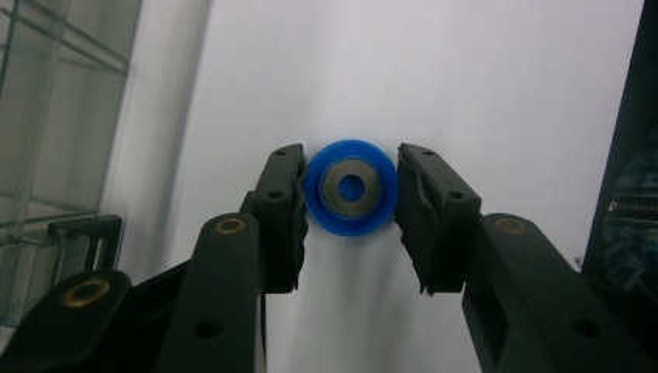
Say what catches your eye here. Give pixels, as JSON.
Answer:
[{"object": "blue ring", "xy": [351, 188]}]

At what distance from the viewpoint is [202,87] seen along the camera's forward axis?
0.11m

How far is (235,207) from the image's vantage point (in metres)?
0.11

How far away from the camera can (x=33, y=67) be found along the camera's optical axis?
0.07 metres

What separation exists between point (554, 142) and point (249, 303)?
10.9cm

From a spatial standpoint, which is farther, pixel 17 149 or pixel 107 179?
pixel 107 179

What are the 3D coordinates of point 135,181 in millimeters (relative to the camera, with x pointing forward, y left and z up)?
(110, 64, 2)

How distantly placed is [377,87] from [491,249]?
64 mm

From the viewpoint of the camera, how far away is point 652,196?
17.4 centimetres

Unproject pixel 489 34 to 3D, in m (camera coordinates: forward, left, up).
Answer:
(0.109, -0.052, 0.049)

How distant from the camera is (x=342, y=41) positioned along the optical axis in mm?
109

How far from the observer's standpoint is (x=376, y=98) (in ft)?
0.36

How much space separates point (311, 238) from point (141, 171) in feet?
0.20

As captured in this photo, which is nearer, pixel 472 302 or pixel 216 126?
pixel 472 302

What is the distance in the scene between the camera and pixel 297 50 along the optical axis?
109 millimetres

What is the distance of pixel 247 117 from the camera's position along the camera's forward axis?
4.32 inches

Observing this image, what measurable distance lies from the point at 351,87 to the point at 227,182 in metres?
0.05

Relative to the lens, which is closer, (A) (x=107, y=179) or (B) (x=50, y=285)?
(B) (x=50, y=285)
